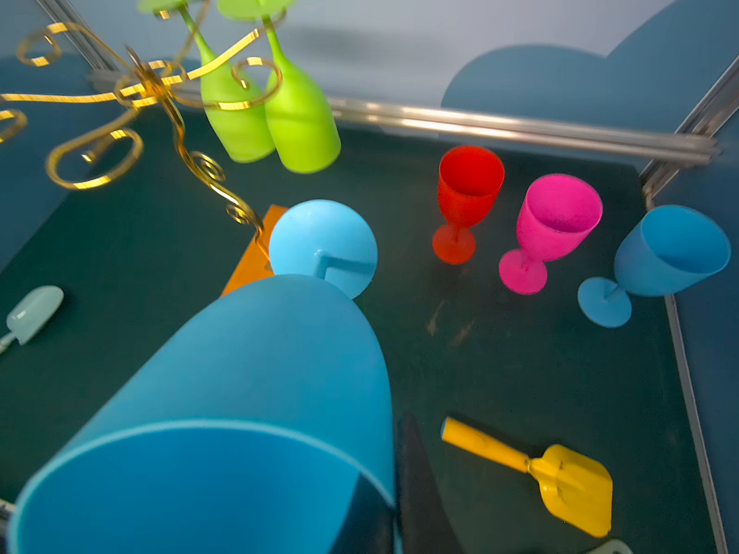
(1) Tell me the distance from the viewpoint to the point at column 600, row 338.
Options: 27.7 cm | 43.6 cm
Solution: 43.6 cm
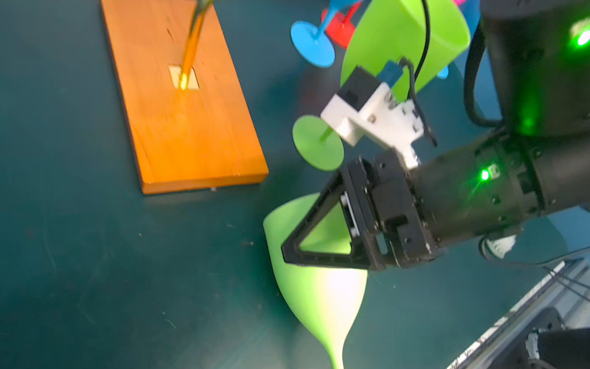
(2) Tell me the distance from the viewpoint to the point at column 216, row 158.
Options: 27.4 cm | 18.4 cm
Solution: 27.4 cm
